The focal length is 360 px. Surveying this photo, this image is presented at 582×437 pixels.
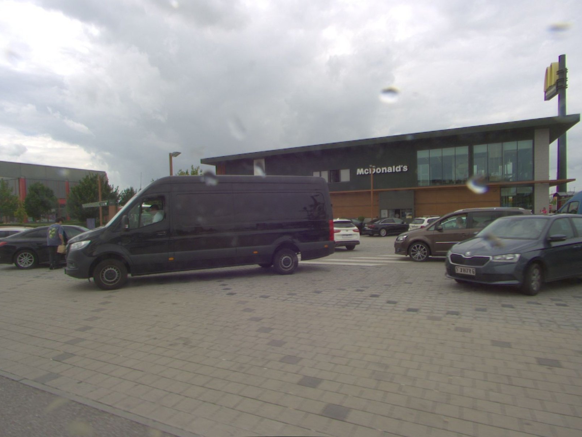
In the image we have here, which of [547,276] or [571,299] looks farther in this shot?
[547,276]

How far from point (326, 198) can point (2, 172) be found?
73.9 metres

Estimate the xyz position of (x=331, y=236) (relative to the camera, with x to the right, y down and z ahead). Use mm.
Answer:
(1142, 490, 10184)

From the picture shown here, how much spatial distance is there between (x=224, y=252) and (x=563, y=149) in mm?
51899

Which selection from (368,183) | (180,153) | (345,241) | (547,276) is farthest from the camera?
(368,183)

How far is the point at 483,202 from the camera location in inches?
1400

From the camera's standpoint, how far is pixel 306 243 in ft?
32.3

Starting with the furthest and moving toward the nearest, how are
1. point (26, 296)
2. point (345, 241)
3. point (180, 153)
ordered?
point (180, 153) → point (345, 241) → point (26, 296)

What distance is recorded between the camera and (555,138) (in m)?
37.9

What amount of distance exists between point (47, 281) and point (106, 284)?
258 centimetres

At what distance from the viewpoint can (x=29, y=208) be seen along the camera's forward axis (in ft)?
193

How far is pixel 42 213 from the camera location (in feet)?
202

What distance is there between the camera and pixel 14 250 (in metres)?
12.0

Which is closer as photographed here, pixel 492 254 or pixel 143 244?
pixel 492 254

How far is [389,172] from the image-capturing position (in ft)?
129

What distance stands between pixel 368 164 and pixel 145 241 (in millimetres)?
34916

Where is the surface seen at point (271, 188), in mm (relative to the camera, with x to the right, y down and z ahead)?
(-530, -763, 9552)

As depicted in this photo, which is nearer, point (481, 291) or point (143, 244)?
point (481, 291)

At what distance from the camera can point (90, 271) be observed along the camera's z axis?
27.1ft

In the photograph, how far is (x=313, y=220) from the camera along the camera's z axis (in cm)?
996

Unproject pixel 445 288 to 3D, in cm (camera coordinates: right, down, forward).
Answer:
(321, 141, 747)

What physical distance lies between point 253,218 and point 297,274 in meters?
1.90

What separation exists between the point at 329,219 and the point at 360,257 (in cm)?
392
